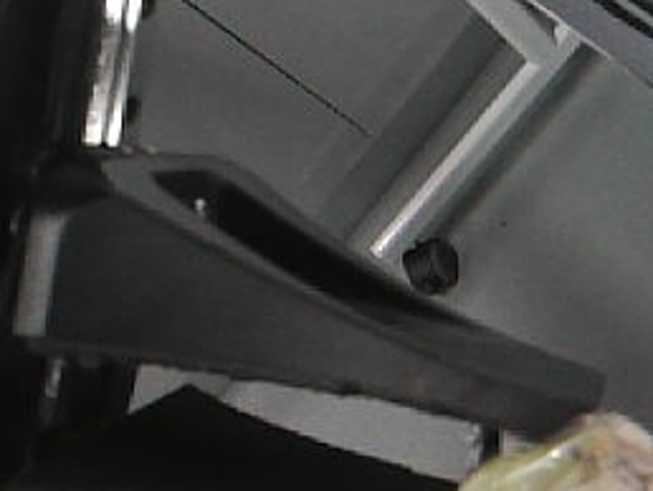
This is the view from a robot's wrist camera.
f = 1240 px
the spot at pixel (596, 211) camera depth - 1.31 m
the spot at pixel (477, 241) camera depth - 1.39 m
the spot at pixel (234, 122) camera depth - 1.27 m
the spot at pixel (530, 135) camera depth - 1.39 m
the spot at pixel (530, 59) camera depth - 1.32 m
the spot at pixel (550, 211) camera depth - 1.34 m
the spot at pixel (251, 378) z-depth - 0.16 m
